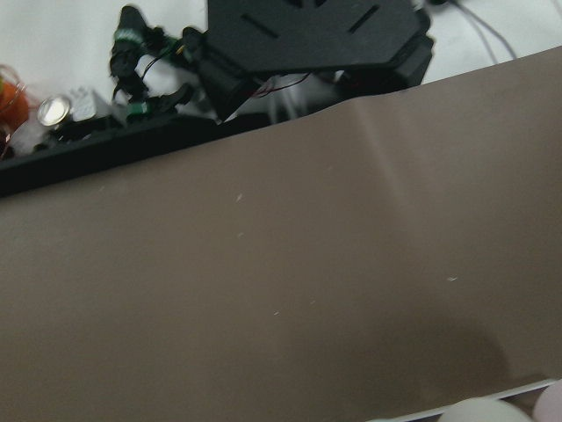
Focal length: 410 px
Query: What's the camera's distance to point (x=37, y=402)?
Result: 42.0cm.
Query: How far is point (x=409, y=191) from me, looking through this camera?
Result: 43.4cm.
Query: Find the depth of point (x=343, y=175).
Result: 44.6cm.
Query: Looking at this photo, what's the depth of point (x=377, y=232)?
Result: 42.8cm.
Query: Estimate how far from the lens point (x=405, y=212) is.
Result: 43.0cm.
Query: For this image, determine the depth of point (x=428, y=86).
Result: 46.5cm.
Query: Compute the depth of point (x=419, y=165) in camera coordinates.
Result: 44.0cm.
